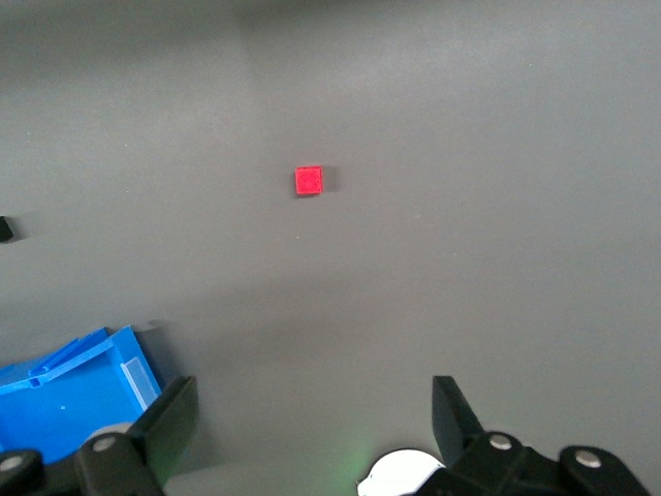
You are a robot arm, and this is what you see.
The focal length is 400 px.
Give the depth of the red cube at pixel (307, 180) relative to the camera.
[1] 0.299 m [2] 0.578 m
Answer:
2
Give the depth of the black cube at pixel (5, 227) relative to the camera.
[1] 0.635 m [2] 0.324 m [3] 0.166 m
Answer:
1
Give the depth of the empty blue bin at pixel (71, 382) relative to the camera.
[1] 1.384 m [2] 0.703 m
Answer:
2
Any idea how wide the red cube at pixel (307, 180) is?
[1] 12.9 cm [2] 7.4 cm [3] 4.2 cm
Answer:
3
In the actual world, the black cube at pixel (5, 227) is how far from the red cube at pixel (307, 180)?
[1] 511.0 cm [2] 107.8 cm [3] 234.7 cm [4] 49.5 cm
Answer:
4
